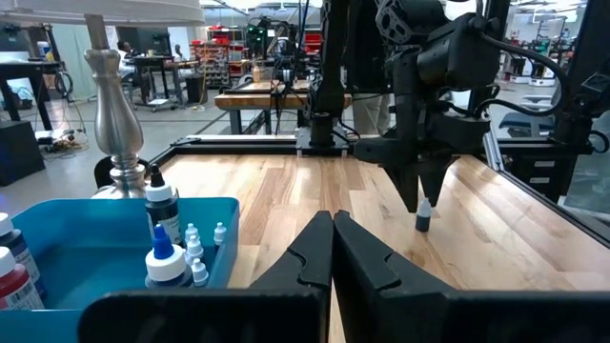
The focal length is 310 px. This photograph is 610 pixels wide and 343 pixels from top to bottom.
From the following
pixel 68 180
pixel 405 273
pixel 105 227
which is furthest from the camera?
pixel 68 180

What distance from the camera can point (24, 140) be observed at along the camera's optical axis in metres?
3.009

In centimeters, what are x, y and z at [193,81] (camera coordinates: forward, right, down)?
(494.0, -182.5, -150.4)

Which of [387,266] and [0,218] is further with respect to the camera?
[0,218]

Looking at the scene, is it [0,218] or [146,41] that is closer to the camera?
[0,218]

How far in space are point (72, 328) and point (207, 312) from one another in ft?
0.876

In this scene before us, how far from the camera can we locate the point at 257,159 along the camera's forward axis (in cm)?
79.0

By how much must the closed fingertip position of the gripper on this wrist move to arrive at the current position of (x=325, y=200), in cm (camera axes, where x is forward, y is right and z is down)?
(44.7, 2.2, 2.7)

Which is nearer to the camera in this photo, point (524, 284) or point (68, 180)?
point (524, 284)

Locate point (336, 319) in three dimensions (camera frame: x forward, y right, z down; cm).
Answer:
(29.0, 2.8, 13.6)

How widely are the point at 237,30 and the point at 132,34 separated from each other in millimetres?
1678

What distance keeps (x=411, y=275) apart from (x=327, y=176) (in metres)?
0.604

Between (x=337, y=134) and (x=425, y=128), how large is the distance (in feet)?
1.656

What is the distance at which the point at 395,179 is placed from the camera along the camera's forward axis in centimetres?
40.5

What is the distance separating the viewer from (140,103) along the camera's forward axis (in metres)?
5.081

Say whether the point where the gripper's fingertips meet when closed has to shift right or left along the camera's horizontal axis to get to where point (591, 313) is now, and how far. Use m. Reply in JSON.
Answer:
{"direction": "right", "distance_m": 0.023}

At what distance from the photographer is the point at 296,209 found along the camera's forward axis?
0.526 metres

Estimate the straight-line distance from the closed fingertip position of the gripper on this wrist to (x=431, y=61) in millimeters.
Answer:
292

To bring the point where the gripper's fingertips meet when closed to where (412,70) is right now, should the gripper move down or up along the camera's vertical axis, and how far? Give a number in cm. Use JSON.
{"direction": "up", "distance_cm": 14.1}

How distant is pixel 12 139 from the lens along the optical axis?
2901 mm

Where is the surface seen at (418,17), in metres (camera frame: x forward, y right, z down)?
(0.364, 0.132, -0.187)

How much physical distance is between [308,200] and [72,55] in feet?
18.267

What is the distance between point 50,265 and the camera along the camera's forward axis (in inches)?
15.36

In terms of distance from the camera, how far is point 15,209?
237.9cm

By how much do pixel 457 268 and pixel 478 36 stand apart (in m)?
0.250

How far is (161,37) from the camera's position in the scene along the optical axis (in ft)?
16.153

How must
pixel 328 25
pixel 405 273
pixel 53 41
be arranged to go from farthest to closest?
1. pixel 53 41
2. pixel 328 25
3. pixel 405 273
